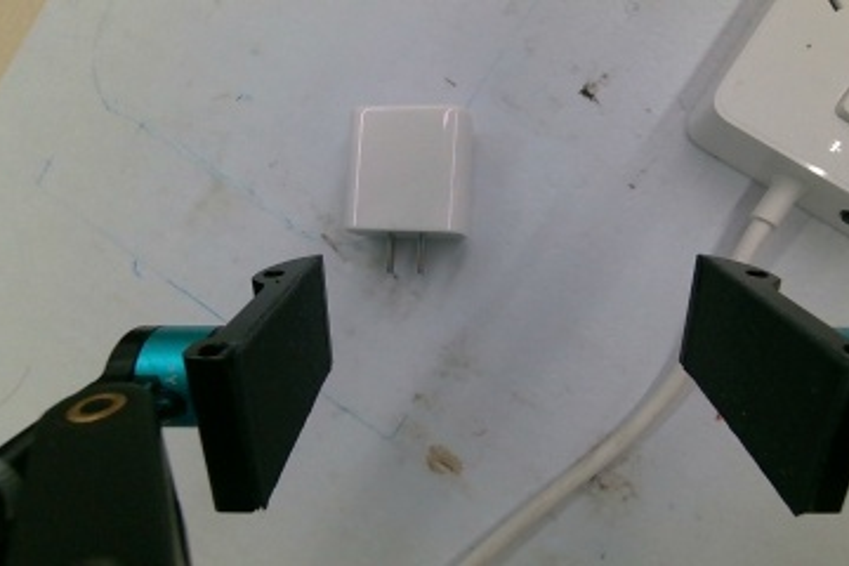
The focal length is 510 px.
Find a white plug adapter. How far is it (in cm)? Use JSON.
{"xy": [411, 140], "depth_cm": 19.5}
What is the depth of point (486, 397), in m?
0.213
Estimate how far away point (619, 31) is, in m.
0.211
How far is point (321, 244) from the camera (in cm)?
22.4
